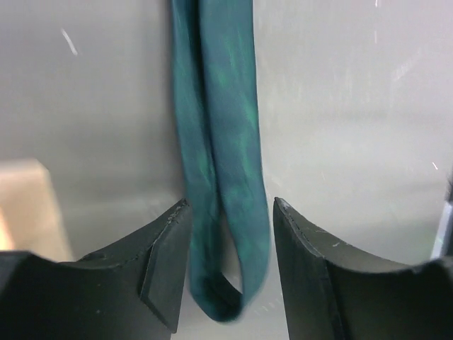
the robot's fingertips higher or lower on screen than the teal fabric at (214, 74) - lower
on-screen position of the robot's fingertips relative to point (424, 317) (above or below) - above
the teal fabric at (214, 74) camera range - 6.1 inches
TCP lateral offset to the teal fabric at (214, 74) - left 0.4 inches
